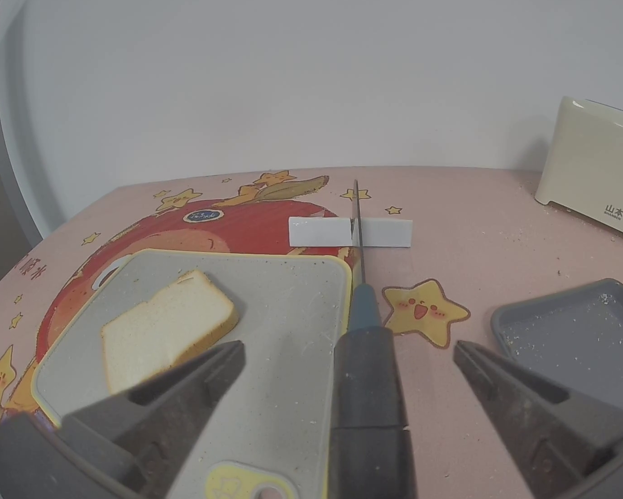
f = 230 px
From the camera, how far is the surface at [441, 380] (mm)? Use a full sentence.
The surface at [441, 380] has a depth from the camera of 110 mm.
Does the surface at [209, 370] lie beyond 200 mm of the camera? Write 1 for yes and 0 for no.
0
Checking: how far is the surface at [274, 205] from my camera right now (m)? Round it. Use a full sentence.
The distance between the lens and the surface at [274, 205] is 0.32 m.
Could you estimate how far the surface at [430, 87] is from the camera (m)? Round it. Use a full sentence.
Looking through the camera, the surface at [430, 87] is about 0.31 m away.
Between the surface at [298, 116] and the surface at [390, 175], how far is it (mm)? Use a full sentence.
The surface at [390, 175] and the surface at [298, 116] sit about 195 mm from each other.
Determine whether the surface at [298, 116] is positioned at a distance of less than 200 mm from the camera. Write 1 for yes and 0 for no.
0
